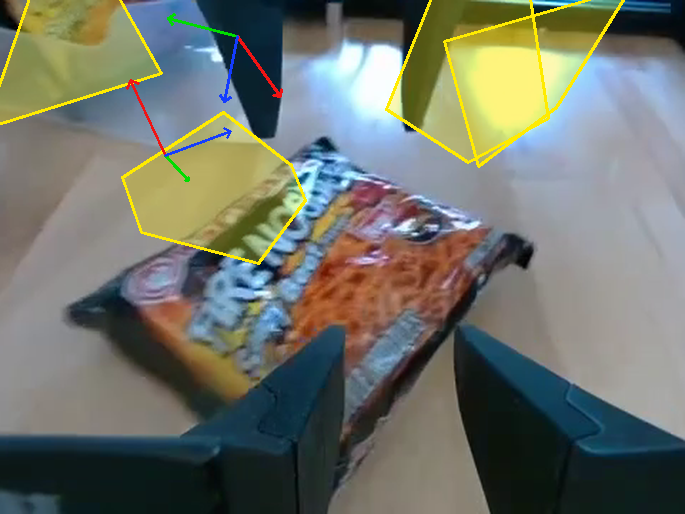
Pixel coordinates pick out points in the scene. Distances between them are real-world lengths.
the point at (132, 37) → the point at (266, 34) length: 12.4 cm
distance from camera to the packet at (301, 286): 16.3 cm
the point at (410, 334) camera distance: 15.8 cm
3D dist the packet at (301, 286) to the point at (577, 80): 30.5 cm
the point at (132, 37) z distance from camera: 26.5 cm
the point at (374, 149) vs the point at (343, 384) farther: the point at (374, 149)
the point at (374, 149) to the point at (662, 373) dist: 18.4 cm
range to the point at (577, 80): 34.7 cm
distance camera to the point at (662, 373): 18.4 cm
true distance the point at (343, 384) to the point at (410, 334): 7.0 cm
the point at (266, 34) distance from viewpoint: 18.6 cm
